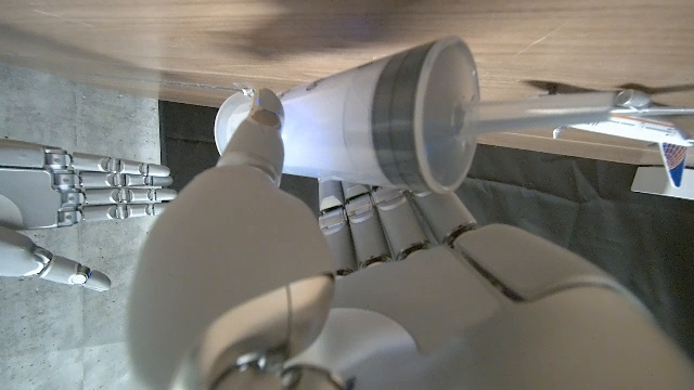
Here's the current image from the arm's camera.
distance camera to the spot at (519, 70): 16.3 cm.
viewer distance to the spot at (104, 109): 72.5 cm.
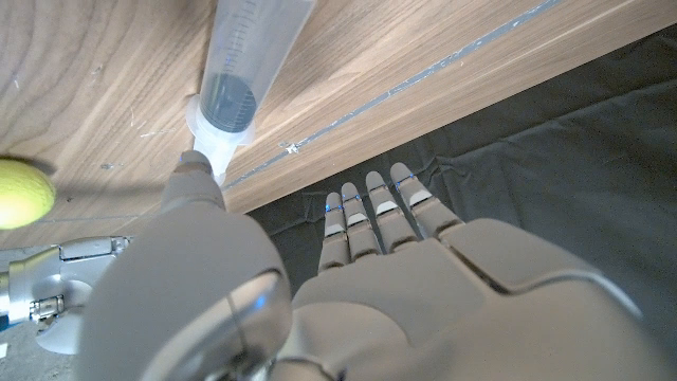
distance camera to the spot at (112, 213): 48.8 cm.
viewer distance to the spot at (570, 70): 43.2 cm.
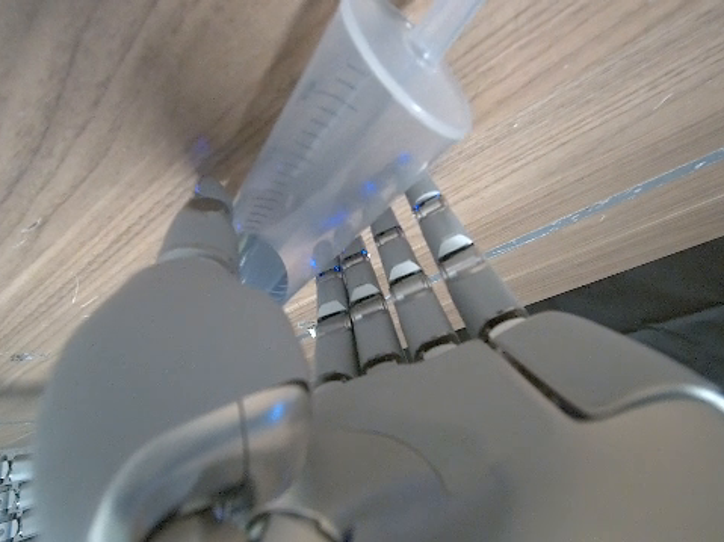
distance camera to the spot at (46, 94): 9.9 cm.
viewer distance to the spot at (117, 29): 9.1 cm.
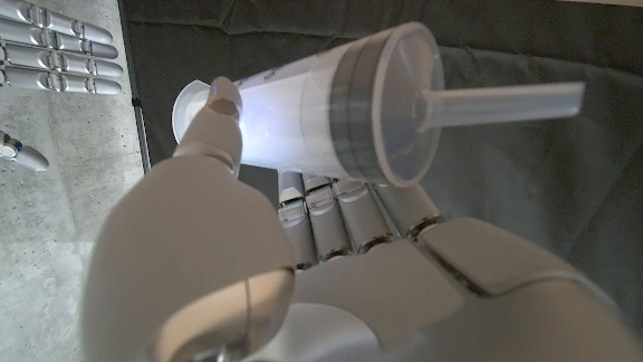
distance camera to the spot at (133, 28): 71.7 cm.
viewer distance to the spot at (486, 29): 44.8 cm.
